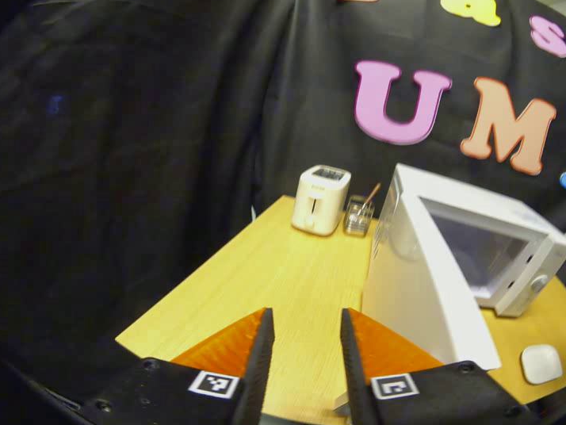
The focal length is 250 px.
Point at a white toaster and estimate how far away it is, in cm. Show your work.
Location: (320, 201)
Edge pixels: (296, 193), (342, 206)
Apparent span = √((342 − 296)² + (206 − 193)²) = 48 px
Physical span ≈ 12.8 cm
Distance = focal length × physical span ÷ apparent span = 250 × 12.8 ÷ 48 = 66.7 cm
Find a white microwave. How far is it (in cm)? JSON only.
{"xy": [522, 260], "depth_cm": 37.6}
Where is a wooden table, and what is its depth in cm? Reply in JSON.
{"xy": [281, 284], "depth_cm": 47.1}
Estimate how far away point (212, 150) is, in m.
0.72
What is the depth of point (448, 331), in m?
0.13
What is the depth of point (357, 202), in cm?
75.2
